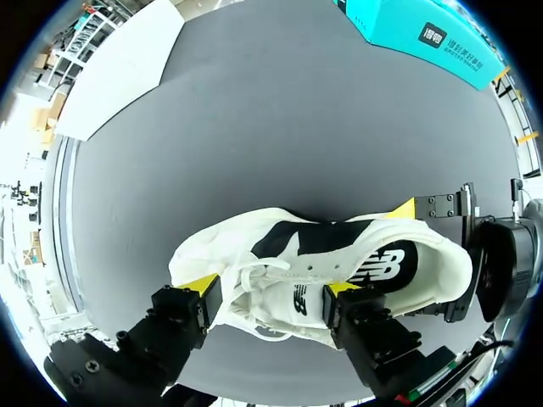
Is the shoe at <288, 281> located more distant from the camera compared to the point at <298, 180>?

No

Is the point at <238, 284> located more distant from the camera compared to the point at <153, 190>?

No

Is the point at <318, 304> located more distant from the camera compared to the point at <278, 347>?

No

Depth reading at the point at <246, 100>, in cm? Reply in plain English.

The estimated depth of the point at <246, 100> from the camera is 21.0 cm.

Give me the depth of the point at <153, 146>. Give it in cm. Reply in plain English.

The camera's distance to the point at <153, 146> comes out to 23.8 cm.

